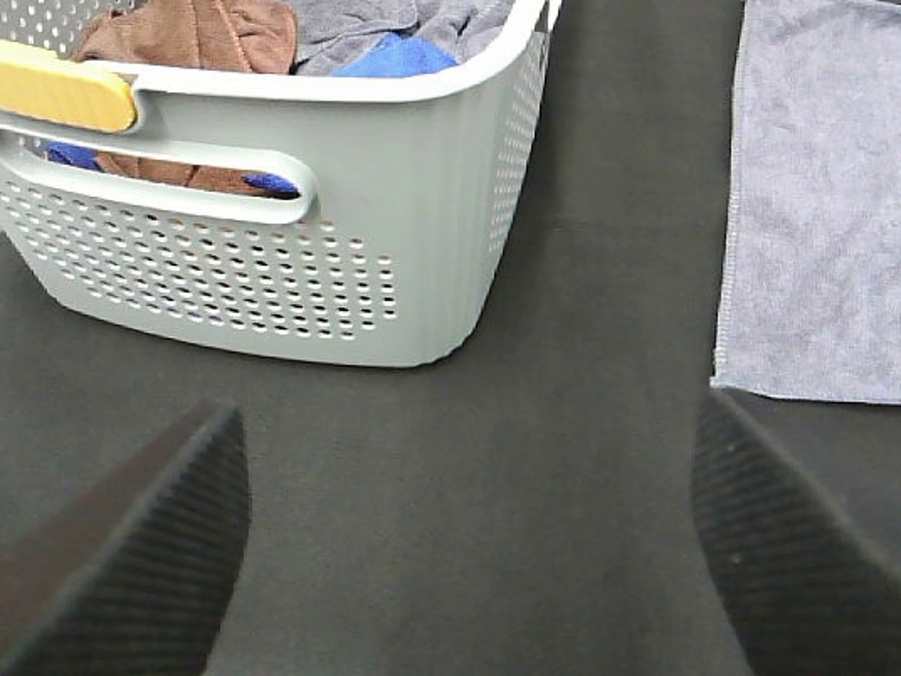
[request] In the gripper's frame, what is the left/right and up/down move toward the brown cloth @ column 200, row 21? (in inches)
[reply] left 5.8, up 0.7
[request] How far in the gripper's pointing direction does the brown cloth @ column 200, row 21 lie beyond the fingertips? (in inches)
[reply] 15.7
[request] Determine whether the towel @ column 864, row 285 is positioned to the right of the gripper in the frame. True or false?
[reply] True
